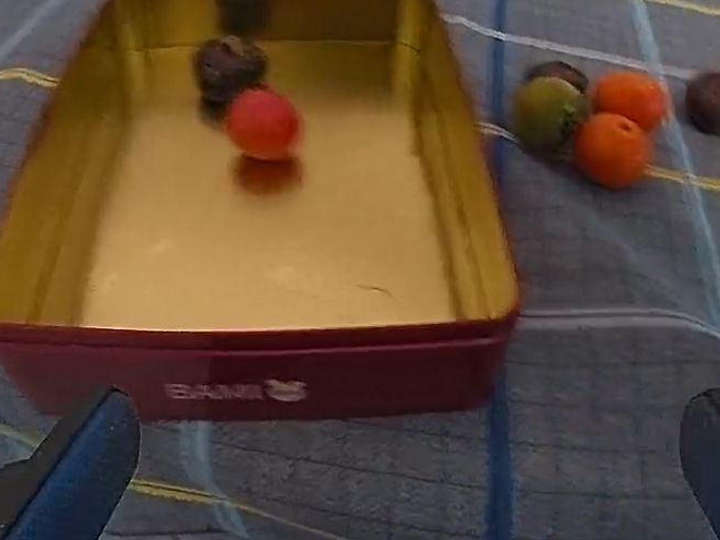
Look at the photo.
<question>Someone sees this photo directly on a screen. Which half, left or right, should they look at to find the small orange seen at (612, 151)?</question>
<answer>right</answer>
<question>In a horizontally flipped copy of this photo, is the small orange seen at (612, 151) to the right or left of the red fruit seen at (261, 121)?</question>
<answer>left</answer>
